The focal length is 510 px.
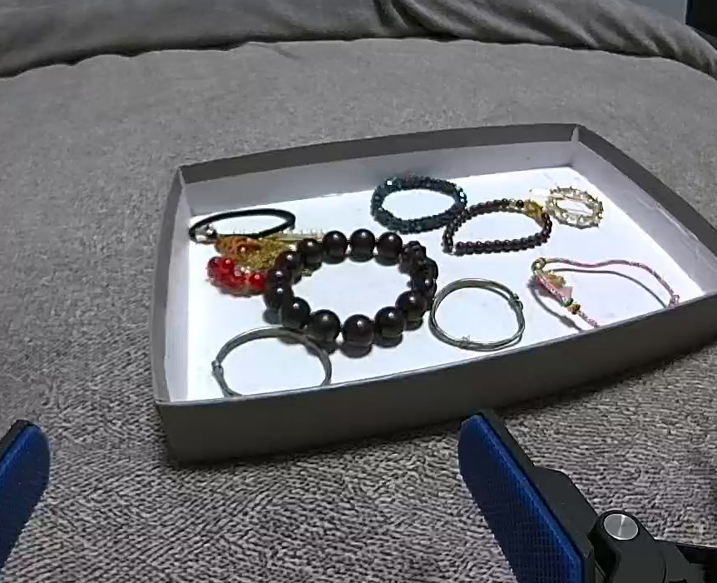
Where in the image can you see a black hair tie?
(244, 223)

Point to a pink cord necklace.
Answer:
[604, 289]

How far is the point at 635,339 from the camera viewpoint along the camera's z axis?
195 millimetres

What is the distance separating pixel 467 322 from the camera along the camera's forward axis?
0.782 ft

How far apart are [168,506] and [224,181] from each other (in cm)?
20.8

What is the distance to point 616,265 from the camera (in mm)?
272

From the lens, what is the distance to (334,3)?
670 mm

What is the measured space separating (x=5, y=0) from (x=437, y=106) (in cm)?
87.1

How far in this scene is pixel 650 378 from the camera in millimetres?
206

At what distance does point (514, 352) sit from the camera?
0.571 ft

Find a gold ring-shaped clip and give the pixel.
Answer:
(575, 205)

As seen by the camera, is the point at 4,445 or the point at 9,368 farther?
the point at 9,368

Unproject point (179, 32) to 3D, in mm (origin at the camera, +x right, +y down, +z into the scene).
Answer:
(-245, -376, 641)

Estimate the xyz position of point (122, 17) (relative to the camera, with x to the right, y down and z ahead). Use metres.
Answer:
(-0.333, -0.411, 0.626)

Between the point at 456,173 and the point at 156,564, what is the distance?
29.6 cm

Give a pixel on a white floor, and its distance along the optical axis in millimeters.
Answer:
[417, 351], 225 millimeters

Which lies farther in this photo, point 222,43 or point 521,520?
point 222,43

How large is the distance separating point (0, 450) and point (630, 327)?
0.695 feet

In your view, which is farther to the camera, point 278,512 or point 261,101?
point 261,101

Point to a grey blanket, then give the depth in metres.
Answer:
[5, 271], 0.253 metres

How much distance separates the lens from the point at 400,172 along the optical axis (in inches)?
13.16

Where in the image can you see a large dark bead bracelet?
(352, 289)

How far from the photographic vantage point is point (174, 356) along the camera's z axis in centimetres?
19.3
